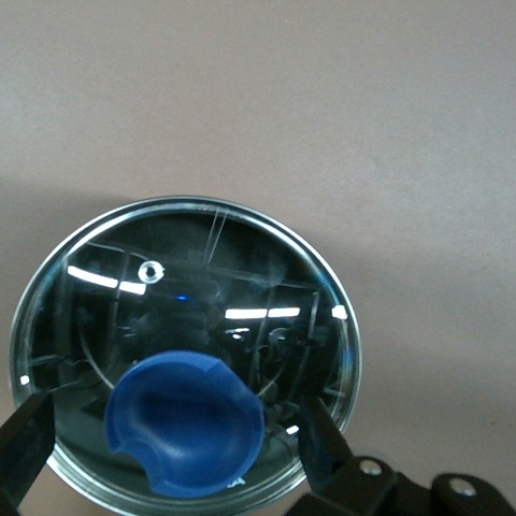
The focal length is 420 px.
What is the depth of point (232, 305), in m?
0.202
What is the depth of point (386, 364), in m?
0.293
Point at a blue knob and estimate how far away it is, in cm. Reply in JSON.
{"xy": [184, 423], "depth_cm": 15.8}
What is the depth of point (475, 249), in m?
0.280
